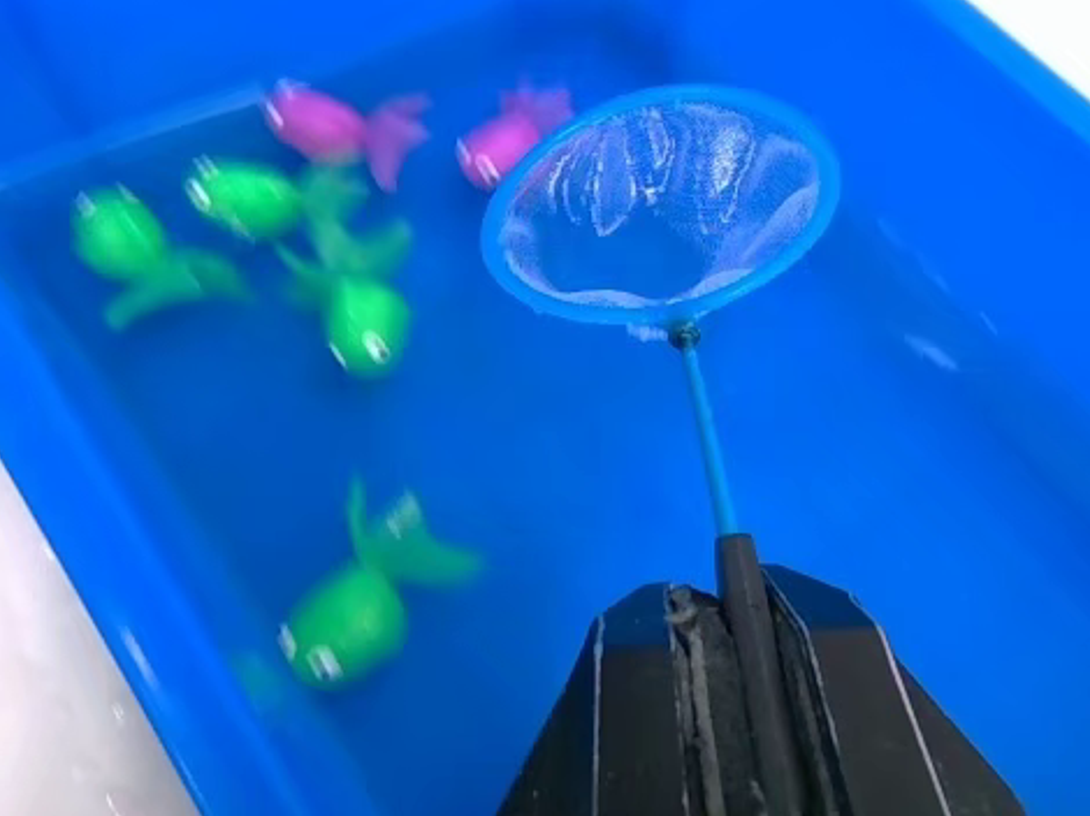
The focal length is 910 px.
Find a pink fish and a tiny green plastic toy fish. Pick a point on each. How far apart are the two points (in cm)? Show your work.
Pink fish: at (309, 121), depth ≈ 21.8 cm
Tiny green plastic toy fish: at (124, 244), depth ≈ 19.9 cm
Gap in the image plane ≈ 4.9 cm
Depth gap = 21.8 - 19.9 = 1.9 cm
Straight-line distance = √(gap in the image plane² + depth gap²) = √(4.9² + 1.9²) = 5.3 cm
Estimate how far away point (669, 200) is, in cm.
18.3
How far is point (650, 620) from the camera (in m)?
0.079
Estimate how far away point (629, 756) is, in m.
0.063
